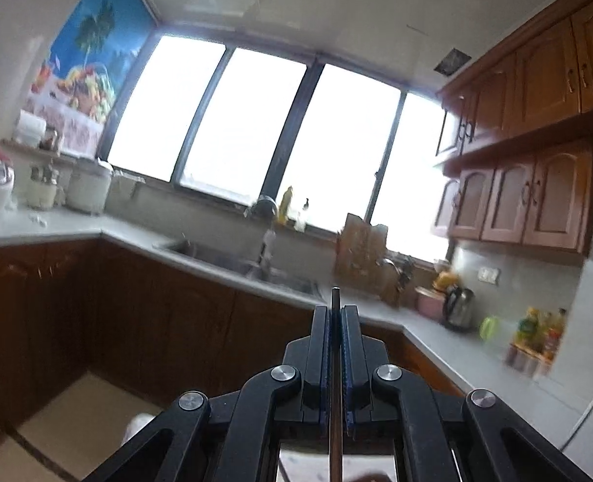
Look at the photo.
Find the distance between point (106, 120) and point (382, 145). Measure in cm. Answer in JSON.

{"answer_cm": 200.3}

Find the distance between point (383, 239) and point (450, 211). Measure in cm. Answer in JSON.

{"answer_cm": 43.7}

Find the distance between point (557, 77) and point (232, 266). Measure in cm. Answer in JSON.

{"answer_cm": 174.1}

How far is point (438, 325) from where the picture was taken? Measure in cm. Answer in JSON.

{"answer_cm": 131.6}

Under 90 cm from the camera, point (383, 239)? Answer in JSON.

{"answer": false}

